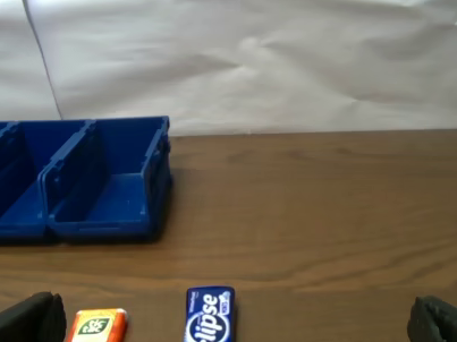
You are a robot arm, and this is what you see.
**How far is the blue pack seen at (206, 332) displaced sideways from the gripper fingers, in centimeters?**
2.6 cm to the left, more or less.

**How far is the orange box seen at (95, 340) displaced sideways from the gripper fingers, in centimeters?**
10.6 cm to the left, more or less.

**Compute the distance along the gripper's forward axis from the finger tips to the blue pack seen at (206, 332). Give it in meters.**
0.107 m or so.

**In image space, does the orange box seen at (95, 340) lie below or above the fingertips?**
In the image, the orange box seen at (95, 340) is below the fingertips.

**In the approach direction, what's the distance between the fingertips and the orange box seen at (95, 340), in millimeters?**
Around 104 mm forward.

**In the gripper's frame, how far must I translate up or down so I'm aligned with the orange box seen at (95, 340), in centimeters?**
Go 15.1 cm down.

